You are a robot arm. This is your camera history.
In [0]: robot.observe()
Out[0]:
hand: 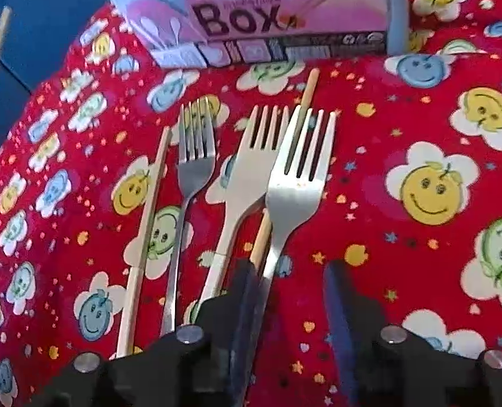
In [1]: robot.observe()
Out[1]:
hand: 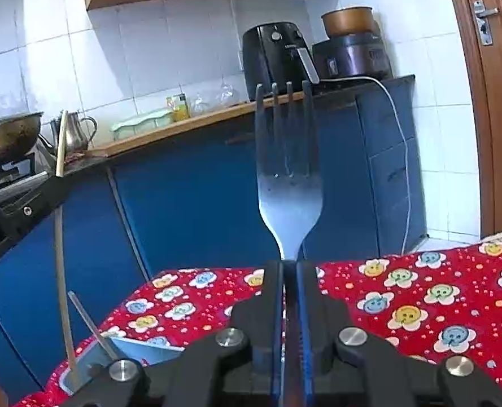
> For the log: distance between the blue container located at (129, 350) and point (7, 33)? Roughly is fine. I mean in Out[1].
About 1228 mm, straight-line.
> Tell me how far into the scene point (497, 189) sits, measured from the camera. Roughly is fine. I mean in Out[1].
Around 1164 mm.
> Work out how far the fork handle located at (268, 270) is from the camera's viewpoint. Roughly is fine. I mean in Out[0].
Close to 143 mm.
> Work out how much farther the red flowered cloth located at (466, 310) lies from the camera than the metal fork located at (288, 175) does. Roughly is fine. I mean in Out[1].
That's about 146 mm.
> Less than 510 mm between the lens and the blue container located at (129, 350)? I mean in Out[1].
Yes.
